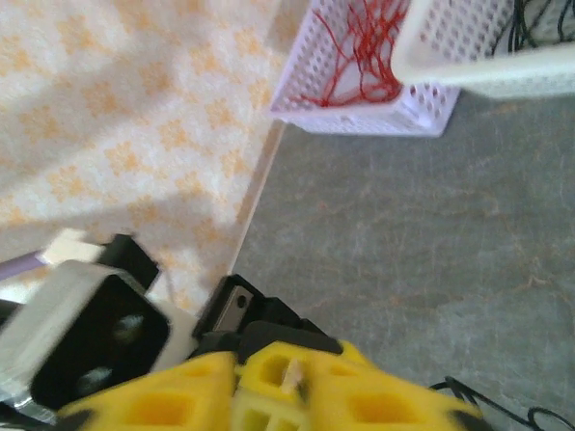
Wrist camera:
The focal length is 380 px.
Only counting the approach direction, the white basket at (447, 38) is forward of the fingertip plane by 30.9 centimetres.
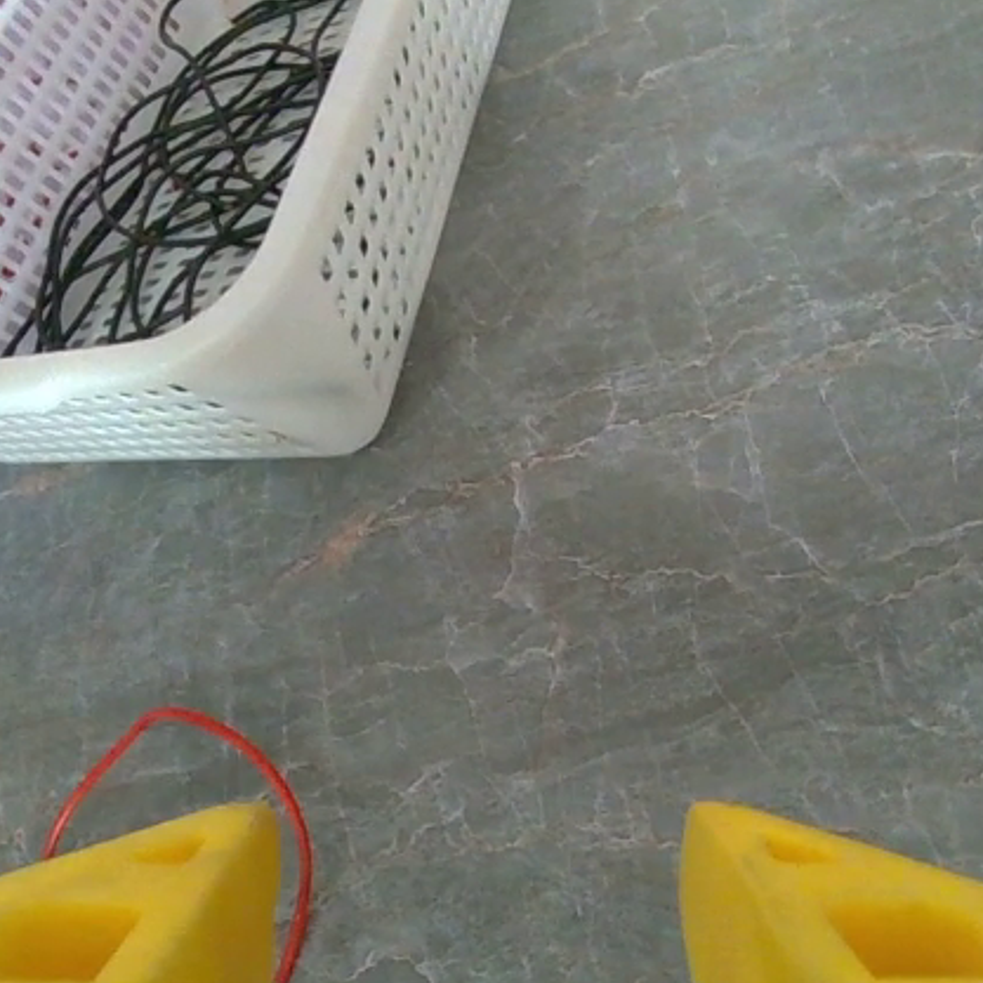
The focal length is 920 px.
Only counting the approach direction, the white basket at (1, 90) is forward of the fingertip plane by 37.6 centimetres.
